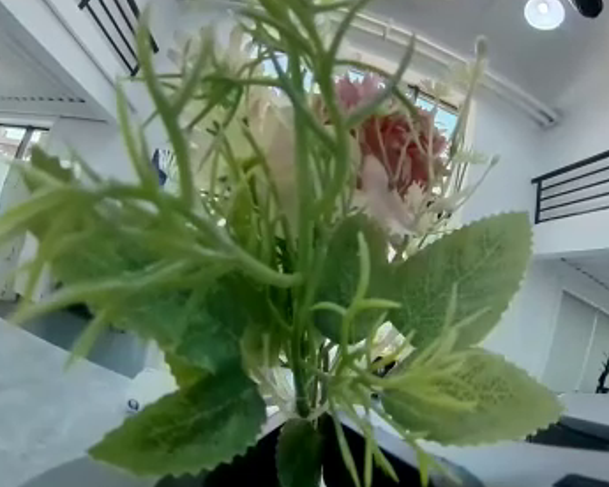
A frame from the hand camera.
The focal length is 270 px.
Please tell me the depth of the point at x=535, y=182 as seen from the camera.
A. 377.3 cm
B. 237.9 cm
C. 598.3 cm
A.
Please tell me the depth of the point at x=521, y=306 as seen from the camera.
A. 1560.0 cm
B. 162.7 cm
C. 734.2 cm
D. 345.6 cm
D.
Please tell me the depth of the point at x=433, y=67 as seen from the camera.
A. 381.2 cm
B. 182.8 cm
A.
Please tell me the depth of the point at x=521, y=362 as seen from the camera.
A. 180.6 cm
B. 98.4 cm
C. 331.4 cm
C.
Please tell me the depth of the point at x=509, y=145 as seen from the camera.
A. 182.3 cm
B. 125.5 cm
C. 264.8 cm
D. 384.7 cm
D.
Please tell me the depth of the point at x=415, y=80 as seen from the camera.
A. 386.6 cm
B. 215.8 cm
A.
